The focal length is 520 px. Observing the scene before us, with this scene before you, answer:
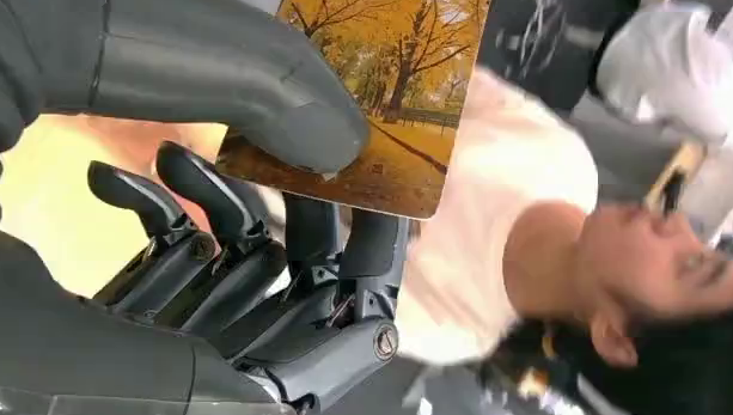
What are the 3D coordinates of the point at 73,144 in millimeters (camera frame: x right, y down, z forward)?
(-259, -56, 451)

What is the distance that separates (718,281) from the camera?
489 mm

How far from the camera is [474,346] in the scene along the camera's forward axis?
657 mm

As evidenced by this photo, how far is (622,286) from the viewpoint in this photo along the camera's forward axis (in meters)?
0.523

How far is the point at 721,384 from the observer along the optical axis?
1.495ft

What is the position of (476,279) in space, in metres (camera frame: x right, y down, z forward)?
(0.135, 0.089, 0.641)

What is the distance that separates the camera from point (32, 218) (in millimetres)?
451

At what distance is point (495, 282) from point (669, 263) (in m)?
0.193

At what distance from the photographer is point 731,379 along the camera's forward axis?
0.453m

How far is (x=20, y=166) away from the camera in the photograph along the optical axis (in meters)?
0.430

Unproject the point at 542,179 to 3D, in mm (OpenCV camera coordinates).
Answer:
(221, -34, 658)

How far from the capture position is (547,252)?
0.602 meters

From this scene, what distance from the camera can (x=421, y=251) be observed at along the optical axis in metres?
0.654
